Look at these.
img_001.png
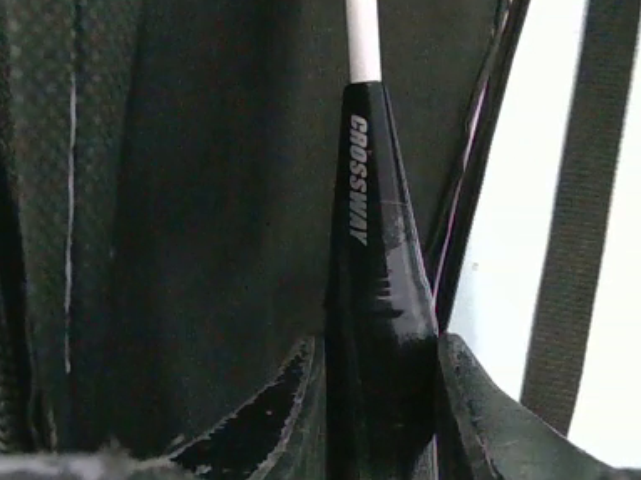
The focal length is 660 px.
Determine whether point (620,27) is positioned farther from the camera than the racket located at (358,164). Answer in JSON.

{"answer": true}

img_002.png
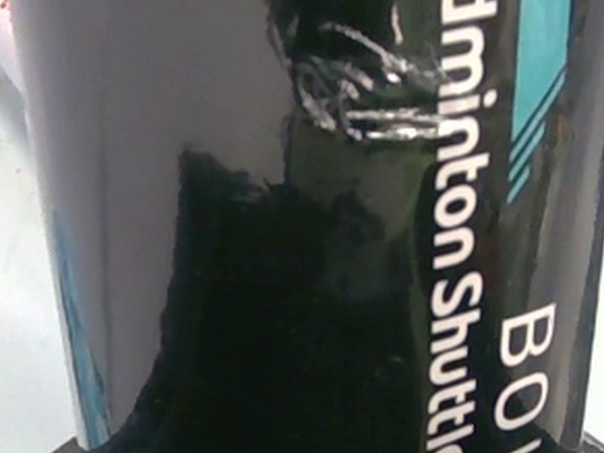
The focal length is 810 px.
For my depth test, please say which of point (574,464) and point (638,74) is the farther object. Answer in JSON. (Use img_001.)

{"answer": "point (638,74)"}

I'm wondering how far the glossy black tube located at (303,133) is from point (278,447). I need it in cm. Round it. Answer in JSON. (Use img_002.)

{"answer_cm": 3}

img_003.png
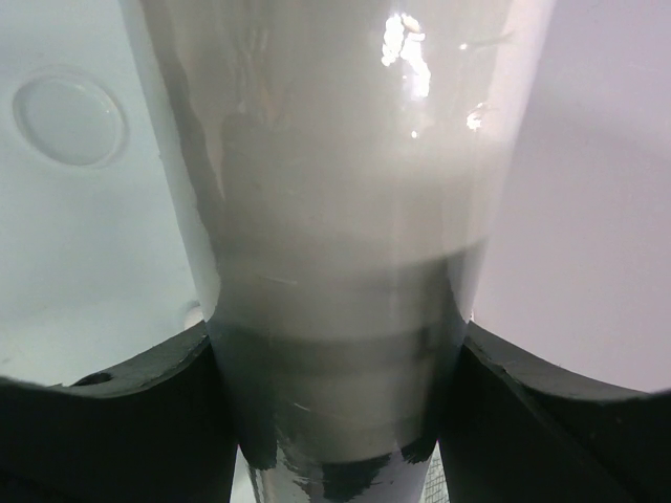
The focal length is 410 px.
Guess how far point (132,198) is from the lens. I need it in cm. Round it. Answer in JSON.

{"answer_cm": 30}

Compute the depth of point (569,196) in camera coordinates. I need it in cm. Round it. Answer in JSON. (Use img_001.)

{"answer_cm": 22}

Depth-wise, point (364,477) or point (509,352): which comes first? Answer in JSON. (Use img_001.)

{"answer": "point (364,477)"}

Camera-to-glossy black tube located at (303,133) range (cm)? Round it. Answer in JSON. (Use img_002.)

{"answer_cm": 7}

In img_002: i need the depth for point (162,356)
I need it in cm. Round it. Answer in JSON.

{"answer_cm": 8}

